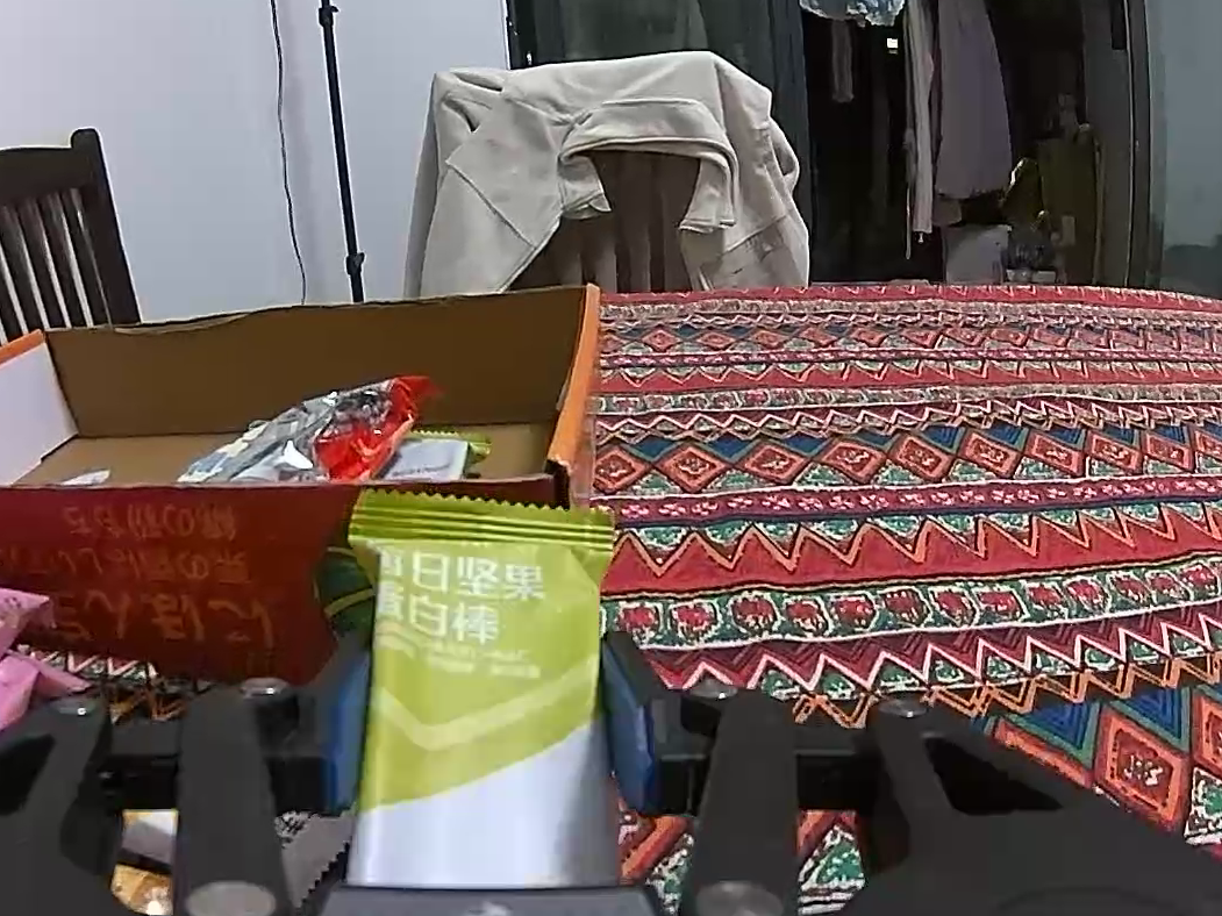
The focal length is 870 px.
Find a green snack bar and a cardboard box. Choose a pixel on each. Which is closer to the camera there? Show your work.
Green snack bar: at (483, 656), depth ≈ 12.5 cm
Cardboard box: at (186, 574), depth ≈ 23.8 cm
Comparison: 12.5 < 23.8
Closer to the camera: green snack bar
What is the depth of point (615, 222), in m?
1.209
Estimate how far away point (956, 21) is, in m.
2.623
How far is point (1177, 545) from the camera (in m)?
0.259
